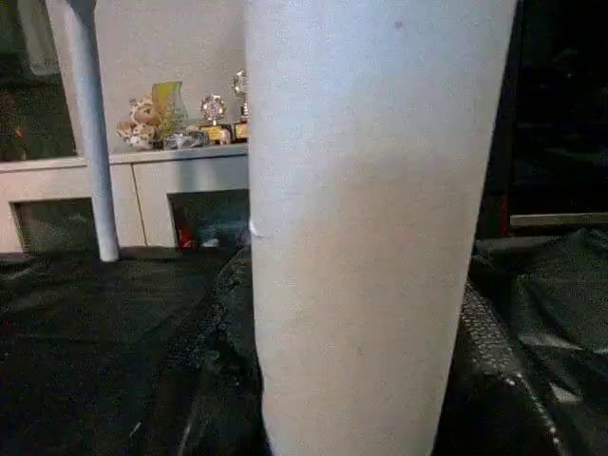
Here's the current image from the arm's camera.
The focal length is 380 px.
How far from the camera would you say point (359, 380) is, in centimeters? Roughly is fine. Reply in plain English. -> The distance between the lens and point (359, 380) is 6cm.
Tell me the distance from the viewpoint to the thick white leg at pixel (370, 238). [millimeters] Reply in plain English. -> In camera coordinates, the thick white leg at pixel (370, 238) has a depth of 53mm.
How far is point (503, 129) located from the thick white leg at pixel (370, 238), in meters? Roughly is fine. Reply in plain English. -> The actual distance between point (503, 129) and the thick white leg at pixel (370, 238) is close to 0.69m.
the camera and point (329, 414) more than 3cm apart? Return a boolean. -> True
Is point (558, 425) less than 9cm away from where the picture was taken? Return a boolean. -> True
